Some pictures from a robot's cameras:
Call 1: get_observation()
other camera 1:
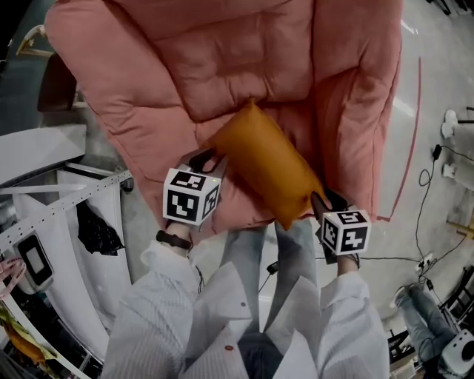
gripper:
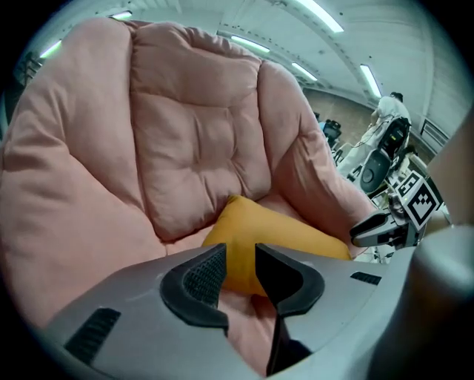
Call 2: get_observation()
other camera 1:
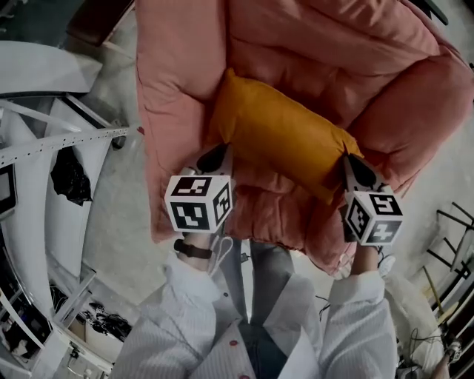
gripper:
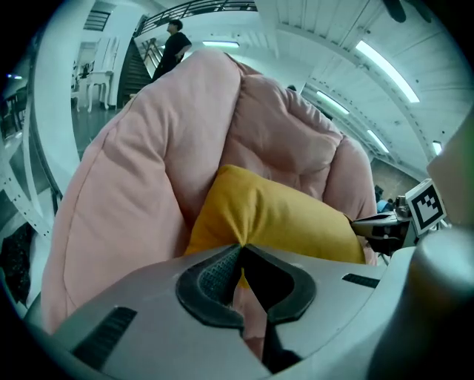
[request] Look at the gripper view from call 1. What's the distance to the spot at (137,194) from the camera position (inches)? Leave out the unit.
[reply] 6.0
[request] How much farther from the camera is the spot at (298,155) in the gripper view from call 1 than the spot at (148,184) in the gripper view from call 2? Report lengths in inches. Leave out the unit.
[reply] 8.1
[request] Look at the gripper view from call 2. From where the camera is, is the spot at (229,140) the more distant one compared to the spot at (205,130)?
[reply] yes
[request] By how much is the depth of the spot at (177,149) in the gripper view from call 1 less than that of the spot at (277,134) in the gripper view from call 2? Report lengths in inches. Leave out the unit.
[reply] 1.6
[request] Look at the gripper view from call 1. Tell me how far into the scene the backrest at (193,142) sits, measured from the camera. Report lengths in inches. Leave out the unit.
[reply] 8.8
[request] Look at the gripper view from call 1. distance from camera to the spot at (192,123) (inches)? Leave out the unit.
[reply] 8.4
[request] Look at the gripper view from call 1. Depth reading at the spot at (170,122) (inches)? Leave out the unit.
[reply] 7.1
